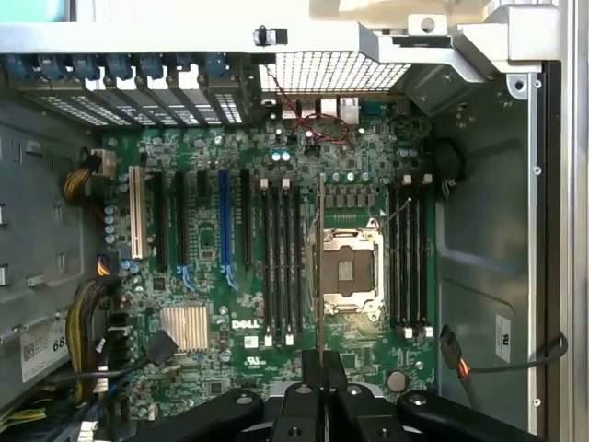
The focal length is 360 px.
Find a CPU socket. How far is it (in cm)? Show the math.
Pixel: (352, 266)
Edges: (352, 229), (352, 312)
Apparent size = 312 - 229 = 83 px
Actual size ≈ 8.3 cm
Depth = focal length · actual size / apparent size = 360 · 8.3 / 83 = 36.0 cm
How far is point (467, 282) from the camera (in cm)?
30.8
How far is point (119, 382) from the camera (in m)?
0.340
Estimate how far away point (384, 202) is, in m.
0.365
